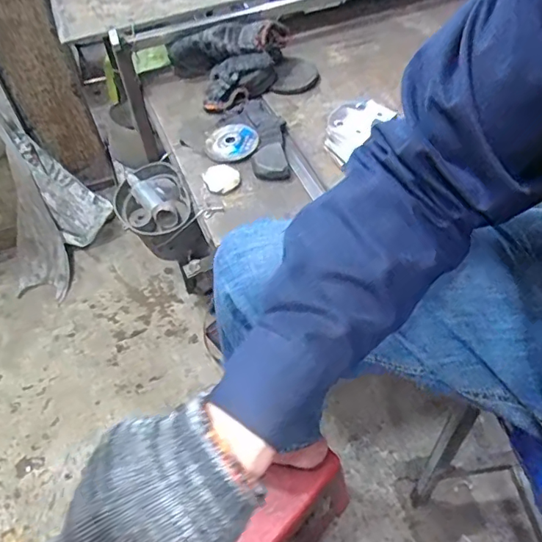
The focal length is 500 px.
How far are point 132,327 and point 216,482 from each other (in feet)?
3.653

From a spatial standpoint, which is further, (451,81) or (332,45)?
(332,45)

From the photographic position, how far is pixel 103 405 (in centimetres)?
121.1

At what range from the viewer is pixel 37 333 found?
1.369 meters

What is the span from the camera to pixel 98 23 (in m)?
0.863

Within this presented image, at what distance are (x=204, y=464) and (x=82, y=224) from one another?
1294 millimetres

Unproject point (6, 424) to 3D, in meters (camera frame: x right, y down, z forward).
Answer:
(-0.633, 0.368, 1.193)

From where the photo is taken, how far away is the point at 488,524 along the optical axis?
3.251ft

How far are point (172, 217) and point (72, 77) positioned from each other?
1.114 metres

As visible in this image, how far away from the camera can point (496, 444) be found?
34.49 inches

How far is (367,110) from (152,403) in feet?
2.721

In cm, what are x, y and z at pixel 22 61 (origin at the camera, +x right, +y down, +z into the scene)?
(-74.4, -62.8, 149.4)

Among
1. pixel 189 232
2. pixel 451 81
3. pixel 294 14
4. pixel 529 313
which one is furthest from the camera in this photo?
pixel 294 14

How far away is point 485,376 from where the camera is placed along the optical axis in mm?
433

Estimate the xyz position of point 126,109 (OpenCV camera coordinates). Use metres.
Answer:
(-0.303, -0.338, 1.047)

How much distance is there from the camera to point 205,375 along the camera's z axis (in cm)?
124.9

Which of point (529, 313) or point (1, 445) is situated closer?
point (529, 313)

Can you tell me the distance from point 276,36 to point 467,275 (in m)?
0.598

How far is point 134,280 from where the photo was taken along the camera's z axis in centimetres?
144.5

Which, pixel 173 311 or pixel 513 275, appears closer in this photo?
pixel 513 275

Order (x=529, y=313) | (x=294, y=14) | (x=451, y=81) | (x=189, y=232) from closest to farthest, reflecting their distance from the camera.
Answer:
1. (x=451, y=81)
2. (x=529, y=313)
3. (x=189, y=232)
4. (x=294, y=14)

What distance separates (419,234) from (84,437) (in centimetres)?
104.9

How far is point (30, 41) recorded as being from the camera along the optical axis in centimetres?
147.3
